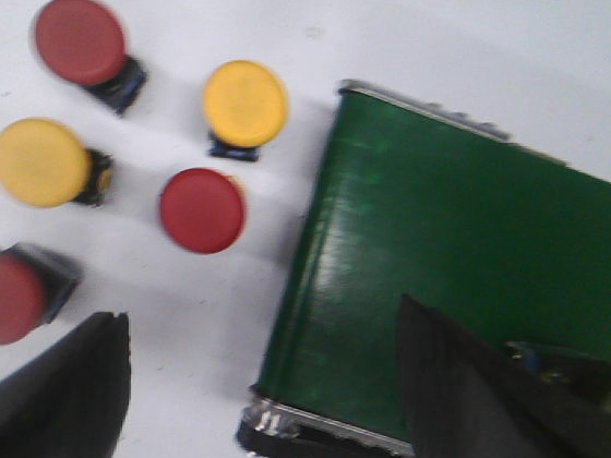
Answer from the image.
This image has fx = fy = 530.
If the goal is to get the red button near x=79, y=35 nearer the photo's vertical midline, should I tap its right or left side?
left
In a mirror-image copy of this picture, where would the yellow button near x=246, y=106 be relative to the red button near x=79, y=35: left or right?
left
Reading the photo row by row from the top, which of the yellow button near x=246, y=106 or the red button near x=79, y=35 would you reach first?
the red button
